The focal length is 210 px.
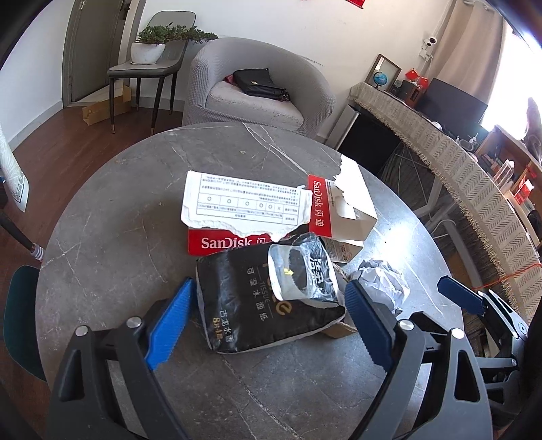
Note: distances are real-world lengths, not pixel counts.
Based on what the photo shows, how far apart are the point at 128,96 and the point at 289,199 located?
1.72 metres

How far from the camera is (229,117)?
0.86 m

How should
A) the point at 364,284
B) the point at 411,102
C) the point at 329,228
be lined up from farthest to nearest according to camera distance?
the point at 411,102
the point at 329,228
the point at 364,284

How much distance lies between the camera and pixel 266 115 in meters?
0.88

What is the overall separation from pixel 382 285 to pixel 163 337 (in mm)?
134

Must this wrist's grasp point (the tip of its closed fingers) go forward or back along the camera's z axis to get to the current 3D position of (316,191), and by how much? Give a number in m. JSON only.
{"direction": "forward", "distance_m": 0.055}

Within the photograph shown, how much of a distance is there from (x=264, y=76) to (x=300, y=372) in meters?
1.39

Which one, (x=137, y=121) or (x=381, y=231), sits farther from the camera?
(x=137, y=121)

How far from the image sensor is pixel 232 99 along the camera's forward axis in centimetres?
81.5

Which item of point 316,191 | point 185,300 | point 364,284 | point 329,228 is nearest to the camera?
point 185,300

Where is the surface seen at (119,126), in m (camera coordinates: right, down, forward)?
(-1.015, -0.661, 1.016)

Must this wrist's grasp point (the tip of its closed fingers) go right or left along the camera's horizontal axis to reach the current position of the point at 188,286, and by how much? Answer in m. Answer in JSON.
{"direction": "left", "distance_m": 0.043}

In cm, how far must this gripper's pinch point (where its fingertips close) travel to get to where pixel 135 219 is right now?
10.6

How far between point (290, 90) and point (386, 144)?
2.789 ft

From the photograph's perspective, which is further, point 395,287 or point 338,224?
point 338,224

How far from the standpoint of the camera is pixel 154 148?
188mm

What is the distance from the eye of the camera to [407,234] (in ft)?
0.83

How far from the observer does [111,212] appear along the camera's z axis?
12.7 cm

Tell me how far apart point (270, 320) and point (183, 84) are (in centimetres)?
165.4

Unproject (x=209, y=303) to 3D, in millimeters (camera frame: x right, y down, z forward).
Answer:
(-30, 40, 97)

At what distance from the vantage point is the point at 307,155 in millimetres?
286

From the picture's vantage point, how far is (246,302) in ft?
0.32

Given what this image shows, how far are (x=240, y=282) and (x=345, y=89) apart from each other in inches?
67.20

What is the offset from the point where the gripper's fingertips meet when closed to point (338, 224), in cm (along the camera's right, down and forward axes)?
(5.6, -3.4, 3.2)

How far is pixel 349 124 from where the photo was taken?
50.34 inches

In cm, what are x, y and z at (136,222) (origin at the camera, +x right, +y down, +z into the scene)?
(-9.8, -0.1, 13.1)

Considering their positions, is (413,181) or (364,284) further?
(413,181)
